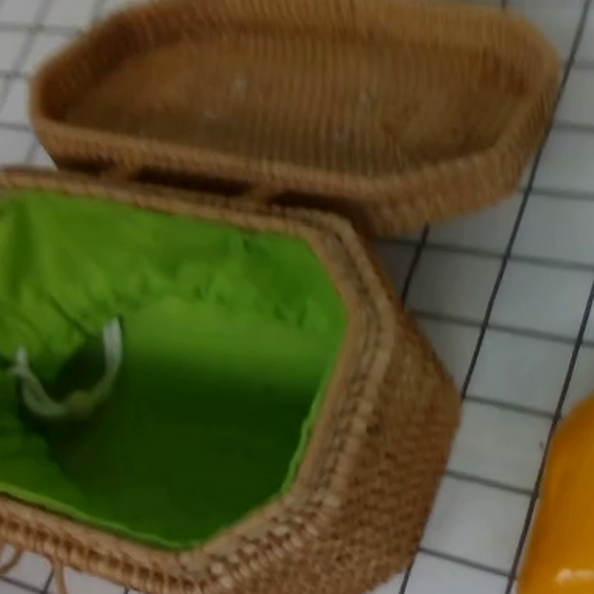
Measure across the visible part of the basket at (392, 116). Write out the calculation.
Actual span ~ 26.7 cm
Edges: (31, 117), (551, 117)
Apparent span = 551 - 31 = 520 px
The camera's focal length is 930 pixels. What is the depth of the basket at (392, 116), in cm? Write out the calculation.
Distance = focal length * actual span / apparent span = 930 * 26.7 / 520 = 47.8 cm
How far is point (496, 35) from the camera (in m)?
0.490
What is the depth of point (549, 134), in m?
0.495
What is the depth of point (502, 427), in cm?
45.4
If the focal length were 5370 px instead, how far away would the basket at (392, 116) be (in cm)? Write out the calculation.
Distance = focal length * actual span / apparent span = 5370 * 26.7 / 520 = 275.7 cm
